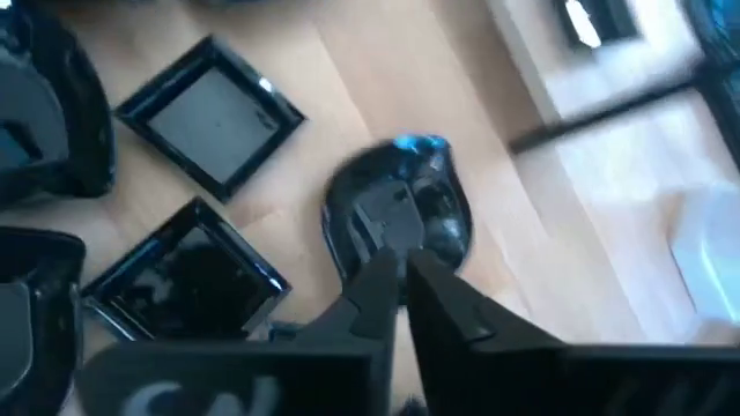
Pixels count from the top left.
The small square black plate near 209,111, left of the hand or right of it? The small square black plate near 209,111? left.
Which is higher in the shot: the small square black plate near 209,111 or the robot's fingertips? The small square black plate near 209,111 is higher in the shot.
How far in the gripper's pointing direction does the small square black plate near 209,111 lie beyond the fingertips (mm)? 96 millimetres along the approach axis.
